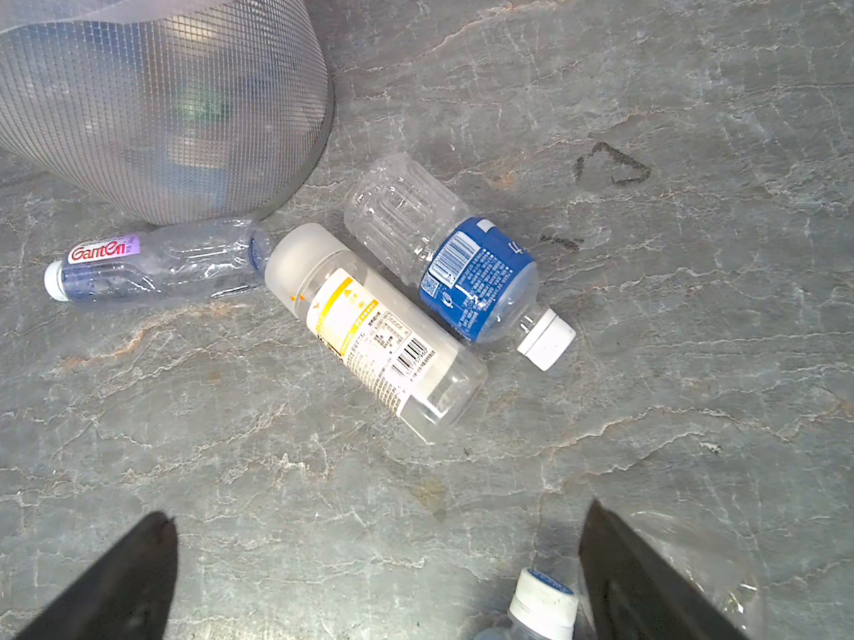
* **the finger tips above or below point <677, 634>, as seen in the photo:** above
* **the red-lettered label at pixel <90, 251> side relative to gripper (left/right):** left
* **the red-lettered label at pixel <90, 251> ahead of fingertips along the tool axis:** 26.9 cm
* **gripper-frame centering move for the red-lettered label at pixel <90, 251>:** left: 21.5 cm and down: 6.6 cm
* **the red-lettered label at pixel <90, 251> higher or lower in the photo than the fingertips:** higher
